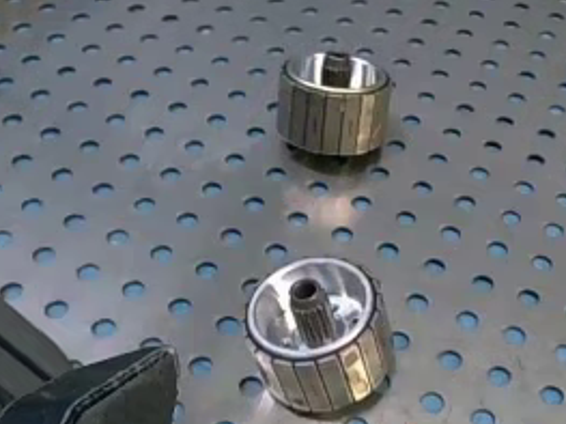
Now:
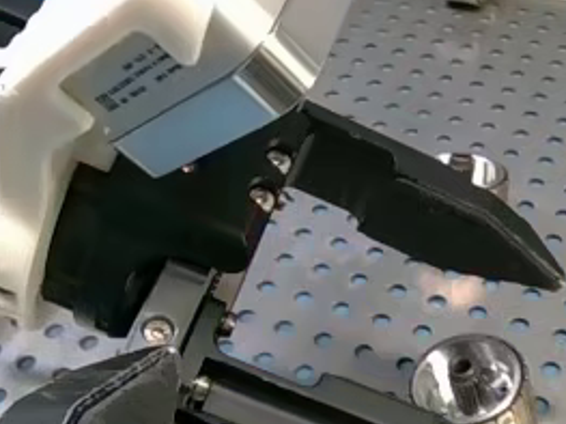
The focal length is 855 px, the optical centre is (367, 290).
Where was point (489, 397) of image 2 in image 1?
[334, 327]
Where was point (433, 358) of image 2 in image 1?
[276, 280]
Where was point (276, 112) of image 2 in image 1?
moved
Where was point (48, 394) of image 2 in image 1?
on the gripper
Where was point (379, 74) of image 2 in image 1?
out of view
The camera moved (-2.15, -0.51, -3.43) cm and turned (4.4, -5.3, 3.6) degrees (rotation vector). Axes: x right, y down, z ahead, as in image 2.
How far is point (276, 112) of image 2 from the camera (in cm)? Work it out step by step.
Match in image 1: it moved, so can't triangulate
Depth: about 12.8 cm
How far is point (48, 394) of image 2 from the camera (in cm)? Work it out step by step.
Match in image 1: it moves with the camera, so can't triangulate
Depth: about 8.0 cm
